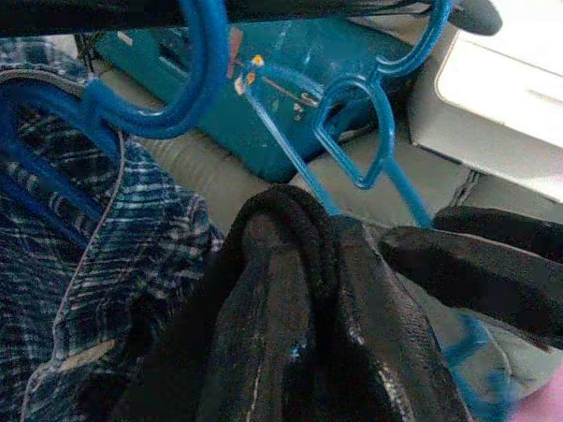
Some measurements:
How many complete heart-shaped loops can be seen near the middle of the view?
Just one

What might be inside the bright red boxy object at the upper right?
The boxy object at the upper right is white, not red, and its contents can't be seen.

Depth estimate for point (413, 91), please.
67.9 centimeters.

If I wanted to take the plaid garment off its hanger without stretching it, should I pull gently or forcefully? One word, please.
Gently

